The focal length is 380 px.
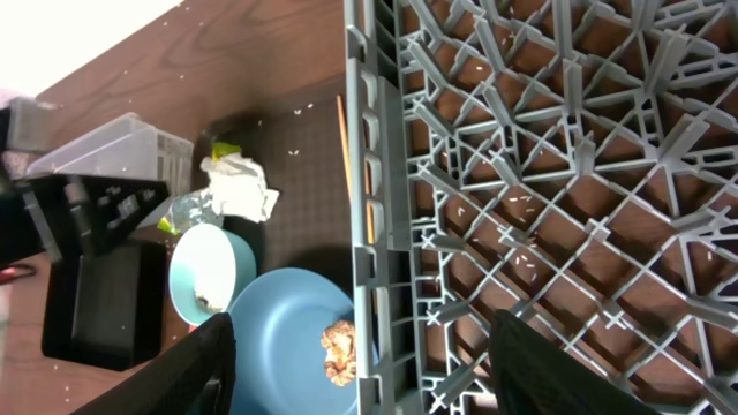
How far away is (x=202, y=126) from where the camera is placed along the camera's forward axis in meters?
0.560

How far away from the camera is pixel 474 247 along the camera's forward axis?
0.334 m

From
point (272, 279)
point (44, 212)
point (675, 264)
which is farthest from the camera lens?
point (272, 279)

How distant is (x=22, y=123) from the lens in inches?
11.67

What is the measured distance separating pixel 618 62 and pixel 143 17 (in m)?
0.753

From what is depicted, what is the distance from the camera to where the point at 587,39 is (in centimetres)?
30.8

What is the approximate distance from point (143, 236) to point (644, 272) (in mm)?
642

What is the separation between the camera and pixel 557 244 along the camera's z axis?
0.302 metres

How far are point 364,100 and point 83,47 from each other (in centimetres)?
74.4

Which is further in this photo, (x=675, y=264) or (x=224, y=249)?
(x=224, y=249)

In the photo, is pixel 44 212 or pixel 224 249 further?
pixel 224 249

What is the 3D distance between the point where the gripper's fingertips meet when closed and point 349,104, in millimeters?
243

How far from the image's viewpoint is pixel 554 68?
31.3 cm

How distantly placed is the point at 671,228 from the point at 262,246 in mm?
399

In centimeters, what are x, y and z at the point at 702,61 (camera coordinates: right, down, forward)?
(23.8, -10.2, 26.2)

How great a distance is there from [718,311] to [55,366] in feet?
3.064

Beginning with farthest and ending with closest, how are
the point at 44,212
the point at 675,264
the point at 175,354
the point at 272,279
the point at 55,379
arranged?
the point at 55,379
the point at 272,279
the point at 44,212
the point at 675,264
the point at 175,354

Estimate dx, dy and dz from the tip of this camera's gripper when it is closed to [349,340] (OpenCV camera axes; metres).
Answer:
(-0.015, 0.094, 0.261)

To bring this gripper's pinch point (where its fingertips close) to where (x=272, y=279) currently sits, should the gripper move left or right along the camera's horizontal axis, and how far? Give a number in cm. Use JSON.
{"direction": "left", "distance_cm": 9.7}

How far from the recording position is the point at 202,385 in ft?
0.277

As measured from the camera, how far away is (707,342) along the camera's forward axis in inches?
9.75

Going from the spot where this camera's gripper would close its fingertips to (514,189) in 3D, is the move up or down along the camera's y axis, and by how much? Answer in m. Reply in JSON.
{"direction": "up", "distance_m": 0.049}

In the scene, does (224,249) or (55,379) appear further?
(55,379)

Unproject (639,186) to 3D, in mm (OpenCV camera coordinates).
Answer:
(198, -14, 268)

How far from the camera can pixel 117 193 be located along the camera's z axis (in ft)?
1.028

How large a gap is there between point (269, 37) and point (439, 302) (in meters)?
0.419

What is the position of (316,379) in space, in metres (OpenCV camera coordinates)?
(-0.052, 0.184, 0.394)
